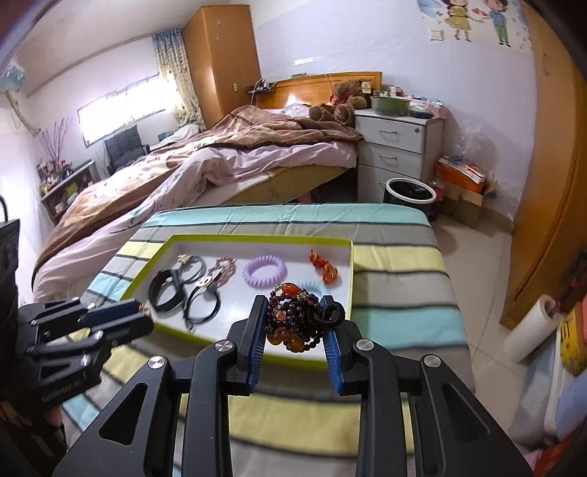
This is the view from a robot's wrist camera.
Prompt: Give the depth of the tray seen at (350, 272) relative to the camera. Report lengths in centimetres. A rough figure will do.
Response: 23 cm.

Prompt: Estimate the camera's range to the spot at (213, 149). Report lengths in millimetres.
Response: 802 mm.

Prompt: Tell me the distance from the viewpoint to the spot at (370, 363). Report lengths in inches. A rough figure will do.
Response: 3 in.

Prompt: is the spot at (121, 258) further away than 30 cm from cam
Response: Yes.

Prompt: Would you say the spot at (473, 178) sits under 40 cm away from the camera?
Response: No.

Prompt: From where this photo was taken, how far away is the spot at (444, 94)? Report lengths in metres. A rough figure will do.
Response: 0.89 m.

